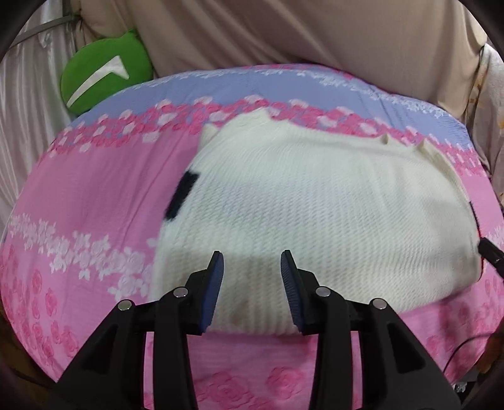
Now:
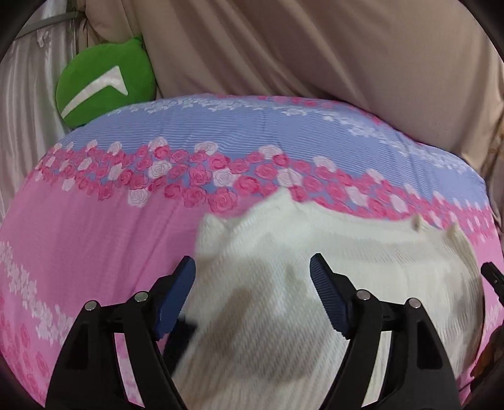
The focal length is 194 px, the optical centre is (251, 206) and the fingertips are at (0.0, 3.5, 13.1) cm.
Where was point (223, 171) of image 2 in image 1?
[217, 112]
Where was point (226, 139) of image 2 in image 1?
[218, 94]
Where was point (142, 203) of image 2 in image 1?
[155, 139]
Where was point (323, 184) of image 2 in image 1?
[297, 114]
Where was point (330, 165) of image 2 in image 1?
[303, 104]
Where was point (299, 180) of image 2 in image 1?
[277, 113]
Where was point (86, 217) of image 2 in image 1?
[106, 160]
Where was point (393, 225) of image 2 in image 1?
[362, 139]
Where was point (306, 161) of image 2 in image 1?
[283, 102]
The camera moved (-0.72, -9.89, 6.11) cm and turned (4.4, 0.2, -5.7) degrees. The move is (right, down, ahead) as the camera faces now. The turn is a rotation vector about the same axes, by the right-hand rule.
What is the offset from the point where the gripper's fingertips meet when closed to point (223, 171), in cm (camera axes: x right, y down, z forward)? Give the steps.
Match in image 1: (217, 112)
Lens distortion: too large to triangulate
Depth by eye ≈ 26.3 cm
Right of the camera = (x − centre x) × depth ÷ focal length = (223 − 251) × 26.3 ÷ 194 = -3.8 cm
Down from the camera = (y − centre y) × depth ÷ focal length = (171 − 206) × 26.3 ÷ 194 = -4.7 cm
Offset = (right, down, depth) − fingertips = (-3.8, -4.7, 26.3) − (0.0, 3.5, 13.1) = (-3.8, -8.2, 13.2) cm
Between the fingers? no
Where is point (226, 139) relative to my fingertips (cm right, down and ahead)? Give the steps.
Match in image 1: (218, 94)
Lens distortion: too large to triangulate
Depth by eye ≈ 29.9 cm
Right of the camera ≈ -4.1 cm
Down from the camera ≈ -10.7 cm
Offset = (right, down, depth) − fingertips = (-4.1, -10.7, 29.9) − (0.0, 3.5, 13.1) = (-4.1, -14.2, 16.8) cm
Between the fingers? no
